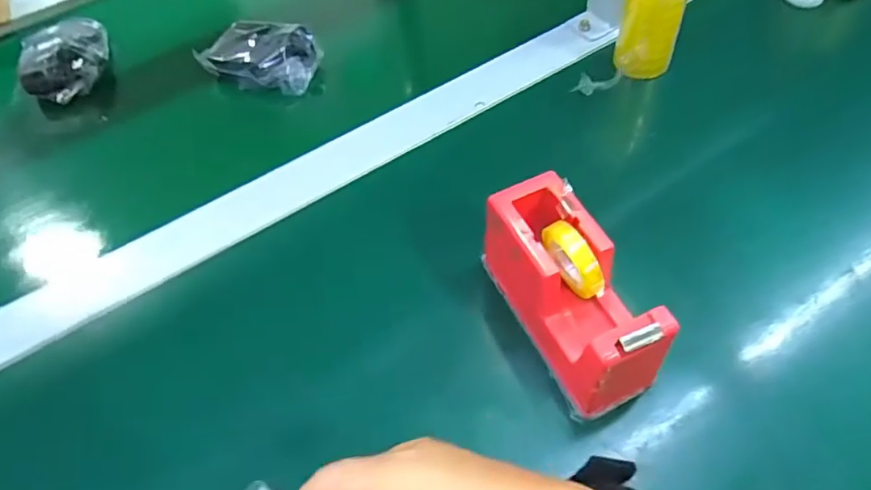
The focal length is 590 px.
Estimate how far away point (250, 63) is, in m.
0.557
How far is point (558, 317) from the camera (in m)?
0.333
